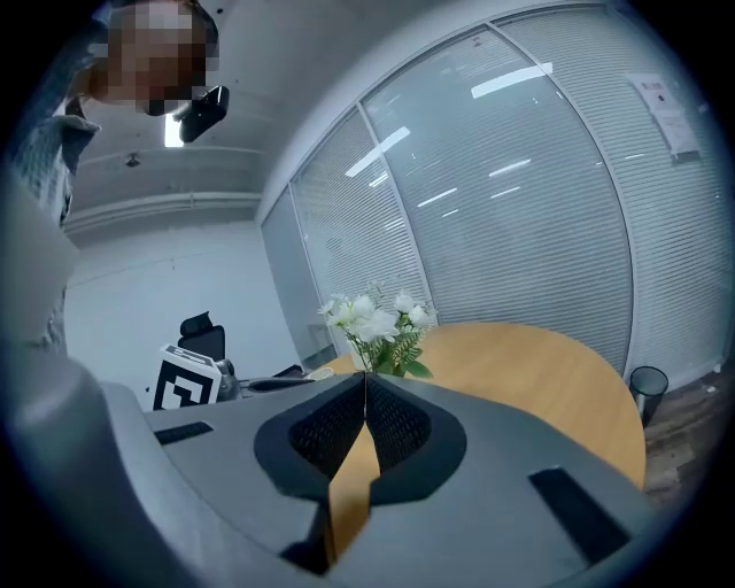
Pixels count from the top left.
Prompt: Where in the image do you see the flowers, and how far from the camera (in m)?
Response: [374, 319], 0.25 m

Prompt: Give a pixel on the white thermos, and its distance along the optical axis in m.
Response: I can't tell, because I don't see any white thermos.

